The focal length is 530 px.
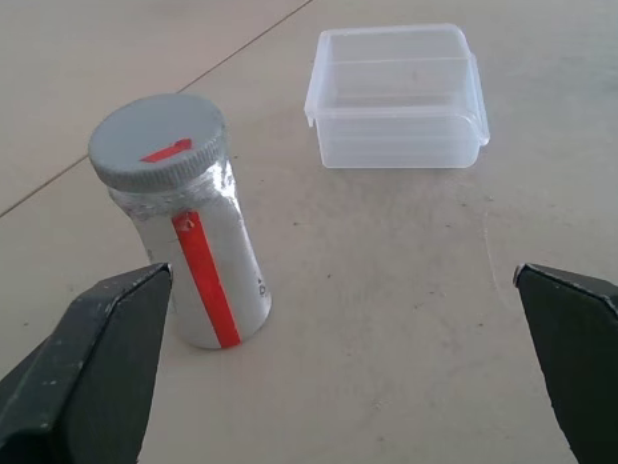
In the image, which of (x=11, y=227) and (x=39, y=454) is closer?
(x=39, y=454)

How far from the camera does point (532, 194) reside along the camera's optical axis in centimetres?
25.9

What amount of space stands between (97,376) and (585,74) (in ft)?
1.154

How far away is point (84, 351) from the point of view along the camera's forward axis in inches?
2.55

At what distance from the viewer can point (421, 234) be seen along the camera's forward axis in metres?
0.246

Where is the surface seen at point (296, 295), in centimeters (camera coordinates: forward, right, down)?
(22.7, -0.6, 2.7)

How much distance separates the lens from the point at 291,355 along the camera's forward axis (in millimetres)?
206

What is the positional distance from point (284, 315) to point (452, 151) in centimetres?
12.4

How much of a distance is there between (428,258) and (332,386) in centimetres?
7.6

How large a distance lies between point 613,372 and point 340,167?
8.73 inches

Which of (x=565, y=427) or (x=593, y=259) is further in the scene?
(x=593, y=259)

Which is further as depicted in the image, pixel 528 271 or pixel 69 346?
pixel 528 271

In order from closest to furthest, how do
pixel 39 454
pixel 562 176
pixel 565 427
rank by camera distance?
pixel 39 454
pixel 565 427
pixel 562 176

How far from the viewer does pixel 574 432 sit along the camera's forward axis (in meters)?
0.083

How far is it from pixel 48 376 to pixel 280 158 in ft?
0.804

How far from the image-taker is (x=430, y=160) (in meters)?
0.277

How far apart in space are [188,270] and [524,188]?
0.170 meters

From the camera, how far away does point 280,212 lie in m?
0.266

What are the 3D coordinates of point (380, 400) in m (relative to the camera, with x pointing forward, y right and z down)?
(0.188, 0.026, 0.061)

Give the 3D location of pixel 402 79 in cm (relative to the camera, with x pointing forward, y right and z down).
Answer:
(32.5, 5.7, -9.3)

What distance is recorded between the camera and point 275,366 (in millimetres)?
203

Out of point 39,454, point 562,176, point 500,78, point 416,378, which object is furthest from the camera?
point 500,78

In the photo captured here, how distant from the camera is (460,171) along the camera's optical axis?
0.907 ft
